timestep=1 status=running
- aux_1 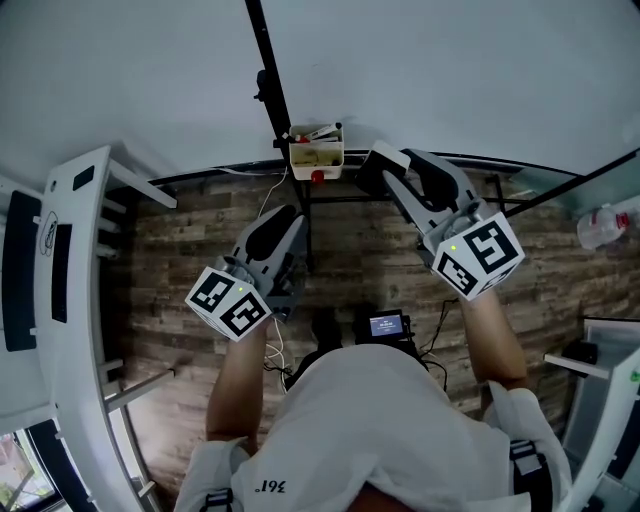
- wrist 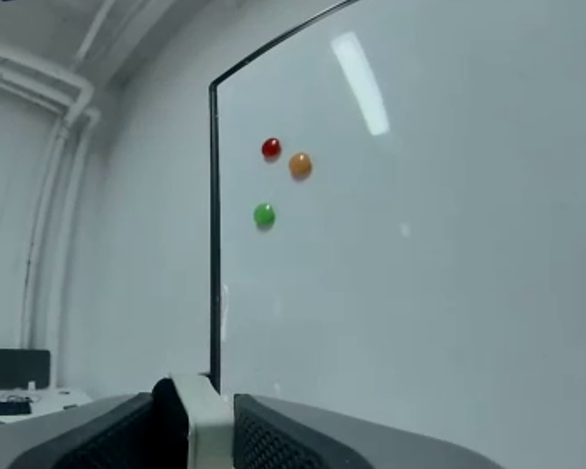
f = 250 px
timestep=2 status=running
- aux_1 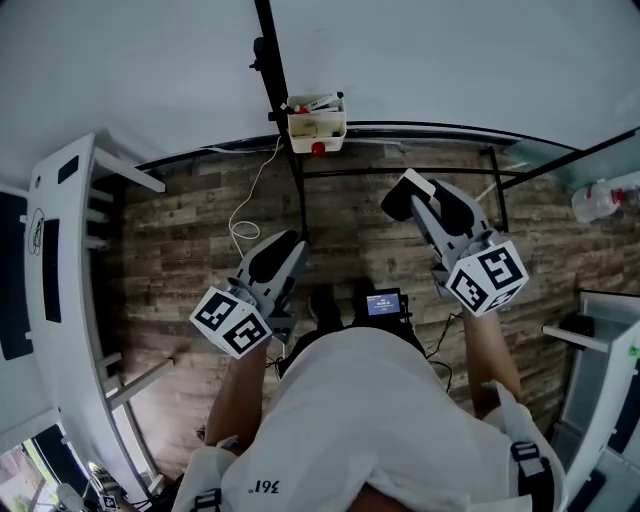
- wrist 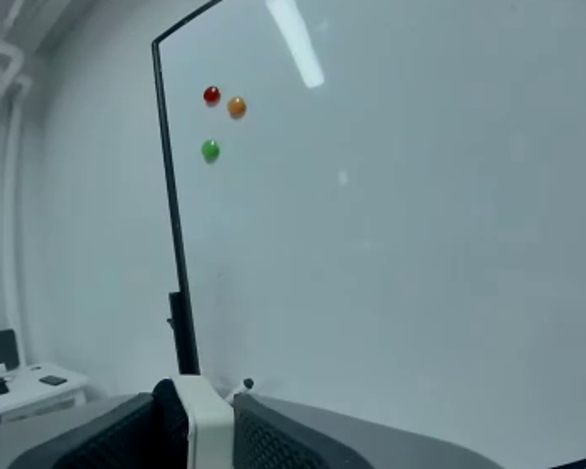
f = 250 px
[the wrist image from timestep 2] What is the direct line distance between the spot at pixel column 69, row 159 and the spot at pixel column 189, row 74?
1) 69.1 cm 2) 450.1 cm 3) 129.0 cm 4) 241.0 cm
3
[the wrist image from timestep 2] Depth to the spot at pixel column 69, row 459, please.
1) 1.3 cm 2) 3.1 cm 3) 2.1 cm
2
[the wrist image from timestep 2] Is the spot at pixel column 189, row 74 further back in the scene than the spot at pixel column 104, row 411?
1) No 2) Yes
2
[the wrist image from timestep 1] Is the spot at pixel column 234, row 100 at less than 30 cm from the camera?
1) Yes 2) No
2
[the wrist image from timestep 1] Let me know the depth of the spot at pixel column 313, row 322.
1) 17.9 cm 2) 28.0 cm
2
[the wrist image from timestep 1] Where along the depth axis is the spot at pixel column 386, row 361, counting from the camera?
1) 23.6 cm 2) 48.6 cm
1
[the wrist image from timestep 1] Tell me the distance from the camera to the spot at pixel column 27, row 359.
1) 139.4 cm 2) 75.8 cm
2
